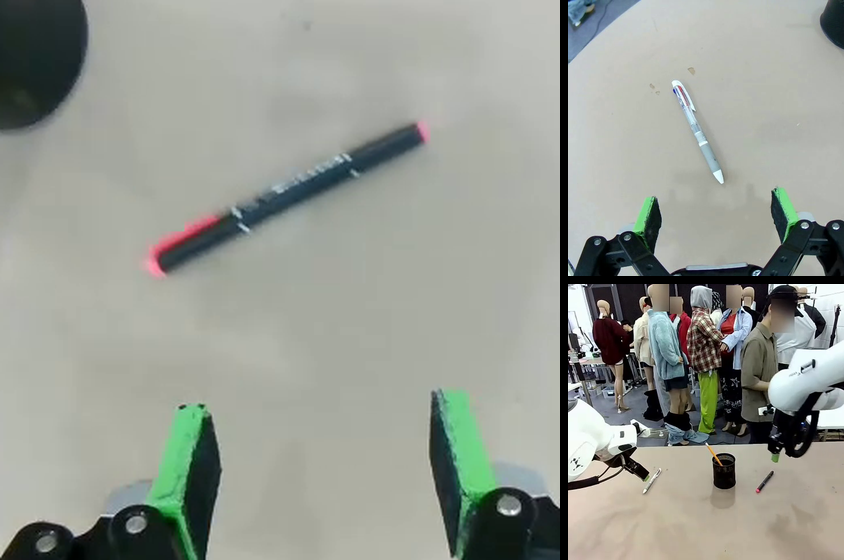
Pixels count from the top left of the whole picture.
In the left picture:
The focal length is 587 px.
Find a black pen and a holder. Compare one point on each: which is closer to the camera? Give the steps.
Black pen: at (285, 196), depth ≈ 23.9 cm
Holder: at (23, 37), depth ≈ 18.0 cm
Depths: 18.0 < 23.9
Answer: holder
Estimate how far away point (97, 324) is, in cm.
27.1
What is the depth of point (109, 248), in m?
0.258
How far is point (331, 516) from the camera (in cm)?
30.1
